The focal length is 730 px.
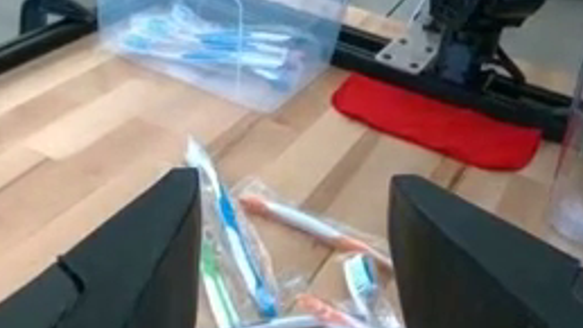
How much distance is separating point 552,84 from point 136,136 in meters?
0.463

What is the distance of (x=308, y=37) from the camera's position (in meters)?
0.680

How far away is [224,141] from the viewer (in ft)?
2.081

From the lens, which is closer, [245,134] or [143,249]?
[143,249]

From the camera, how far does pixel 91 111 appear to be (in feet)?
2.088

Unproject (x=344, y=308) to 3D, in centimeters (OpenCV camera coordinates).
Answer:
(3.2, 9.1, 48.8)

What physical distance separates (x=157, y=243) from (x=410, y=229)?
1.38 inches

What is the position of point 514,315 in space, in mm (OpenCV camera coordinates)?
(21, 14, 73)

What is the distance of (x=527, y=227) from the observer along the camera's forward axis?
604mm

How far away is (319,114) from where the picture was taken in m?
0.699

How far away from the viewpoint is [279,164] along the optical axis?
62.1cm

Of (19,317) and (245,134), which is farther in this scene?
(245,134)

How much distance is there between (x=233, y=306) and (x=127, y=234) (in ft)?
1.301

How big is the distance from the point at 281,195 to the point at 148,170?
0.107 m

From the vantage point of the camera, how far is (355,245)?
0.542 metres

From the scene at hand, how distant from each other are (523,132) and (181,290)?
676mm

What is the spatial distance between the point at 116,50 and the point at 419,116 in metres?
0.312

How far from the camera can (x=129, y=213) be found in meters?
0.091

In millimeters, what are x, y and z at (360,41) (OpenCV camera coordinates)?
(75, -138, 819)

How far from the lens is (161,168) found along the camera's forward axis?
587mm
